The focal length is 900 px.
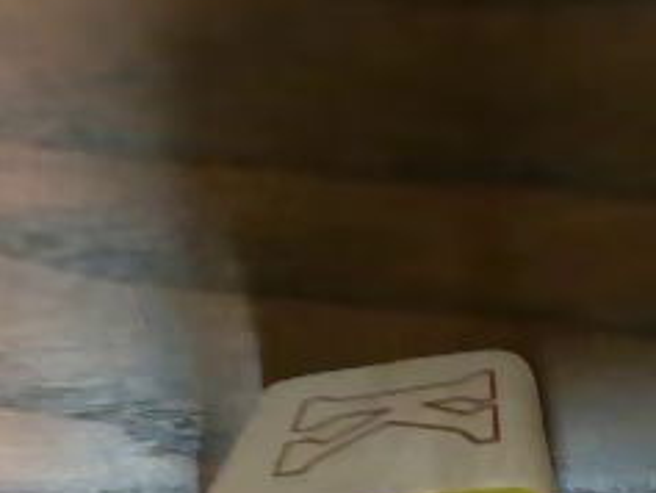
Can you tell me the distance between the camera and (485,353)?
9.4 centimetres

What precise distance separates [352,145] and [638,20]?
31mm

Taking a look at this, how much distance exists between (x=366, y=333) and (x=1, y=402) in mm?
41

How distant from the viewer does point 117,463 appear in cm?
10.4

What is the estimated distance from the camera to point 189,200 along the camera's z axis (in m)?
0.096

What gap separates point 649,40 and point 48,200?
0.205 ft

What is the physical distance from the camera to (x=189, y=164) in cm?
9.5

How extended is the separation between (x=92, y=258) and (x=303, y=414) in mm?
28

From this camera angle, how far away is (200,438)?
0.101 metres

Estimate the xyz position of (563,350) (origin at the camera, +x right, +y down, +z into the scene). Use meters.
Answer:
(0.025, 0.011, 0.093)

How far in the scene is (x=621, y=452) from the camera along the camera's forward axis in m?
0.094

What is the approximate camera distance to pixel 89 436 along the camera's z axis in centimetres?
10.3

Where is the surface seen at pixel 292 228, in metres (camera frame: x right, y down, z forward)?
(-0.003, -0.002, 0.095)

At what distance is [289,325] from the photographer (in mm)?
97

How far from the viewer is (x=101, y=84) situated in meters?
0.094

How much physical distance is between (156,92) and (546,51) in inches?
1.52

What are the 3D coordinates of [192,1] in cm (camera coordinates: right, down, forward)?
(-1.2, -2.3, 9.1)
